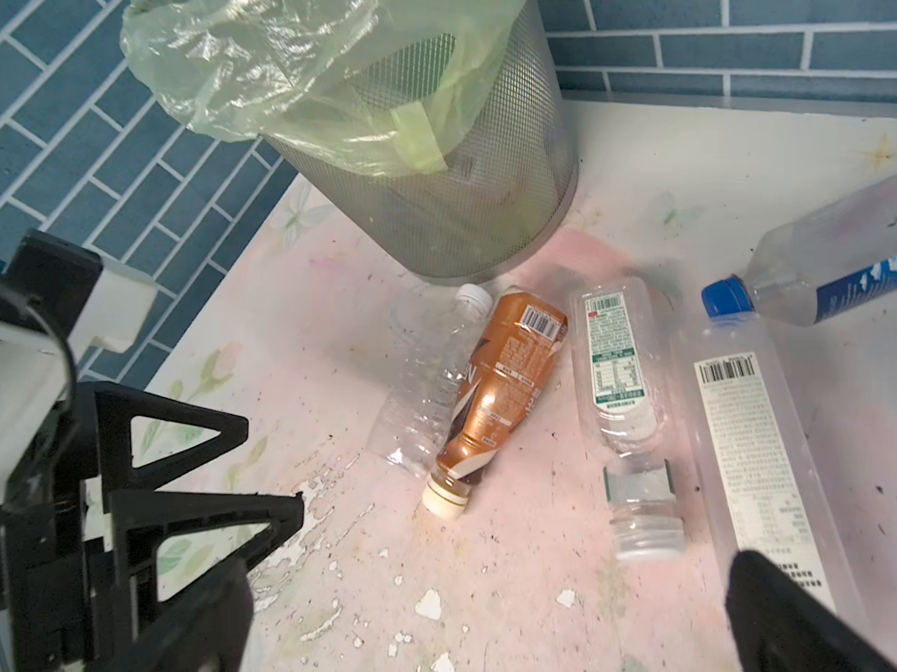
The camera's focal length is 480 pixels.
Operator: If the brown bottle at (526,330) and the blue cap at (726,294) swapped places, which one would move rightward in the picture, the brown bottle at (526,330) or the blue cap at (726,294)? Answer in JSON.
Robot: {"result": "the brown bottle"}
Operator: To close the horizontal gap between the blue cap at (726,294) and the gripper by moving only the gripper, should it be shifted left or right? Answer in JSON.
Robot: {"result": "right"}
